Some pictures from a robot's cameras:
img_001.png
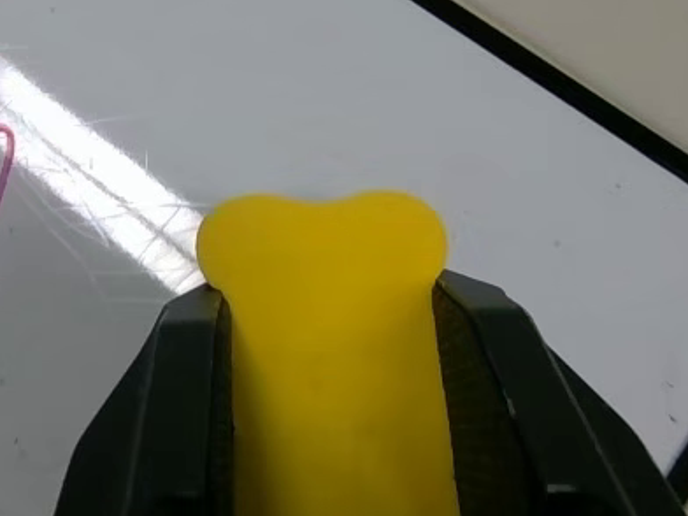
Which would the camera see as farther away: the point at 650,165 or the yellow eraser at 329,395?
the point at 650,165
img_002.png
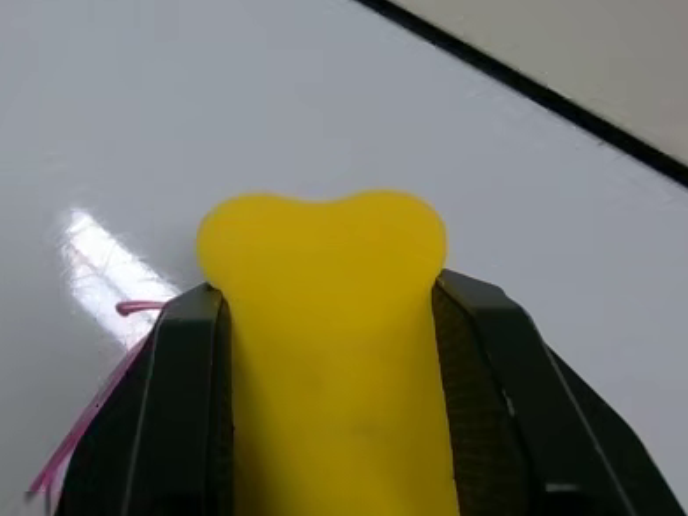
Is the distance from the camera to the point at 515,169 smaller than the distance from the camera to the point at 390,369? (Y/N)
N
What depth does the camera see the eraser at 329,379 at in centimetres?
9.2 cm
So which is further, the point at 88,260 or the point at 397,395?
the point at 88,260
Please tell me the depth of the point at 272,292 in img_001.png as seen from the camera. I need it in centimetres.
9.3 cm
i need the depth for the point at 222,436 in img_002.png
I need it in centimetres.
6.9 cm
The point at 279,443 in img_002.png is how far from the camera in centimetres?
9.1 cm
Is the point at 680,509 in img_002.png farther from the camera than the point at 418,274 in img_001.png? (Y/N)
N
